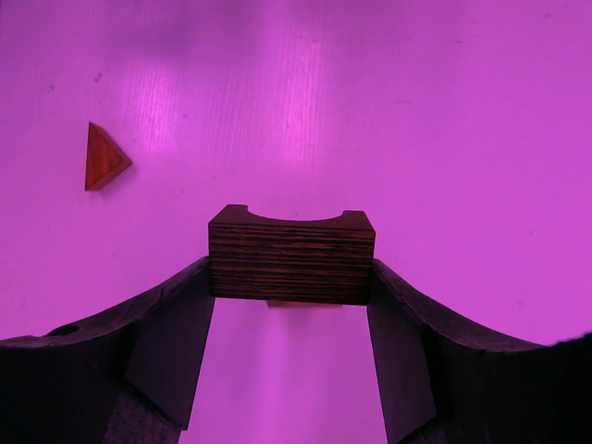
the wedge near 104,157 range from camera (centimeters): 31.1
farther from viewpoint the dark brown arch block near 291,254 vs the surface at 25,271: surface at 25,271
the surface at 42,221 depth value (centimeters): 33.2
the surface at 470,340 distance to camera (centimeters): 6.8
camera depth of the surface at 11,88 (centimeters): 32.0
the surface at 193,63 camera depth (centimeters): 34.1
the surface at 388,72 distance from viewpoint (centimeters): 37.0
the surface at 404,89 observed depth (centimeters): 37.4
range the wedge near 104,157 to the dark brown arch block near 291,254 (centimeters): 25.0
